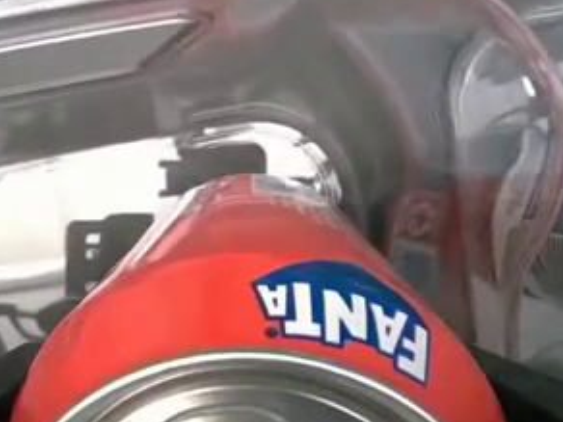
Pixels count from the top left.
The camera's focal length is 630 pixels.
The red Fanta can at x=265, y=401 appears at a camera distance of 71 millimetres.
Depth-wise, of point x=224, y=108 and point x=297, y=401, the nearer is point x=297, y=401.
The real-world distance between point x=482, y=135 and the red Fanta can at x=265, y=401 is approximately 152 millimetres.
